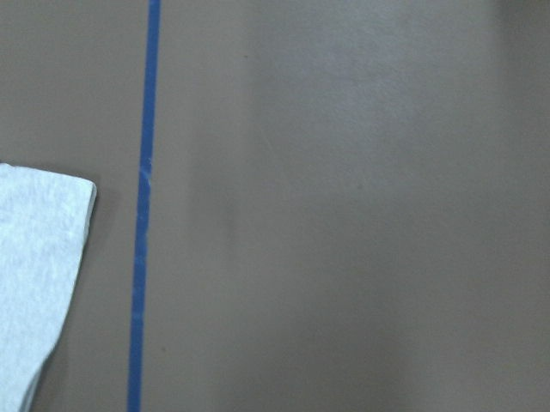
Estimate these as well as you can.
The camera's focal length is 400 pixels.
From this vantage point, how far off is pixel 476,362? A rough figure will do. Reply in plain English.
10 inches, roughly.
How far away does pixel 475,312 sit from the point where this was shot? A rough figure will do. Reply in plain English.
Around 10 inches.
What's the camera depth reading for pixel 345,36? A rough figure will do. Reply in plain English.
About 11 inches.
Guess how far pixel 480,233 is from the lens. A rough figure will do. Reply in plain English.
Depth: 10 inches.
